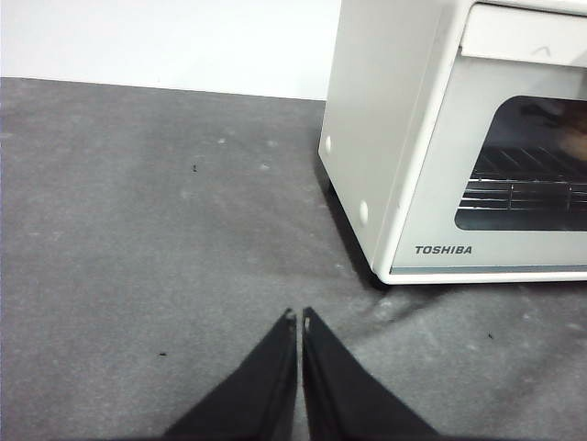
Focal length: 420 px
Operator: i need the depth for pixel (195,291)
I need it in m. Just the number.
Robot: 0.293
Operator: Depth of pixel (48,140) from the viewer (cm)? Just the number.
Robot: 46.5
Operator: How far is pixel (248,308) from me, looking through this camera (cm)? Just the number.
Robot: 28.6
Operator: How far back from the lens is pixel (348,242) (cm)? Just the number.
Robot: 36.7
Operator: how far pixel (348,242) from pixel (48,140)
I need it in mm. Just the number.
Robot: 354
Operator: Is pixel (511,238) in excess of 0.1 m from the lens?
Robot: Yes.
